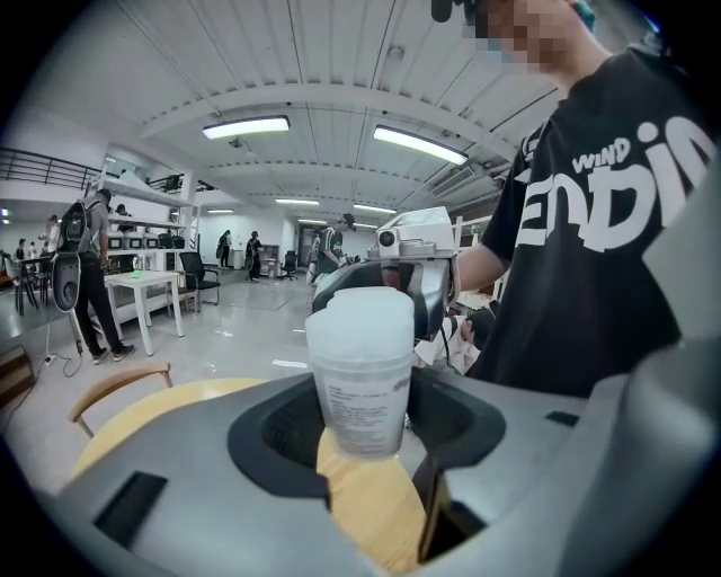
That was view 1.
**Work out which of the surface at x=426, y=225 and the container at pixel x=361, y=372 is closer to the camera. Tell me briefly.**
The container at pixel x=361, y=372 is nearer the lens.

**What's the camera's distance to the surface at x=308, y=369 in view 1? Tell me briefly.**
Estimated at 1519 millimeters.

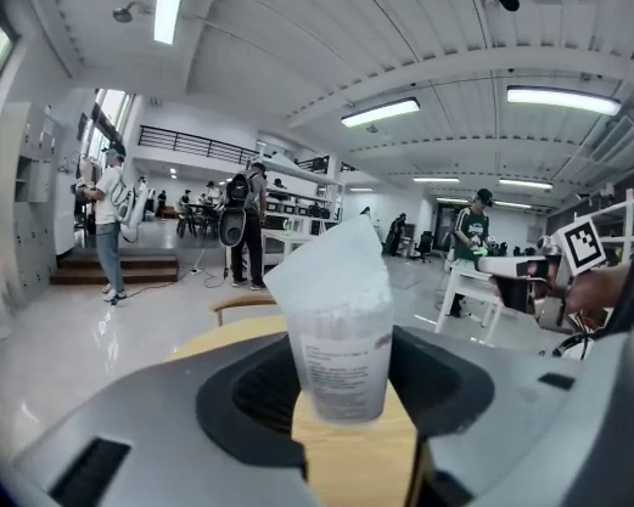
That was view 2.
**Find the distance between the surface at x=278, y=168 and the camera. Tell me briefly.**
3012 millimeters or so.

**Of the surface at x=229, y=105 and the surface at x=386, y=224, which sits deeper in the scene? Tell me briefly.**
The surface at x=386, y=224, I'd say.

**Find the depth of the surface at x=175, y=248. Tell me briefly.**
Looks like 2721 millimeters.

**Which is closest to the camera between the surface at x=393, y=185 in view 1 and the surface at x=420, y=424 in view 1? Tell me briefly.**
That's the surface at x=420, y=424 in view 1.

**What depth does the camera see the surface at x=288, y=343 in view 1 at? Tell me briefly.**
Somewhere near 1917 millimeters.

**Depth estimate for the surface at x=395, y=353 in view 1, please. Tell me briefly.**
Estimated at 74 millimeters.

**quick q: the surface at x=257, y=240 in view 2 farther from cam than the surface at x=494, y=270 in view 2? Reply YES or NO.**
YES

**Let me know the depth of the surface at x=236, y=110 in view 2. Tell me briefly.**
Somewhere near 2580 millimeters.

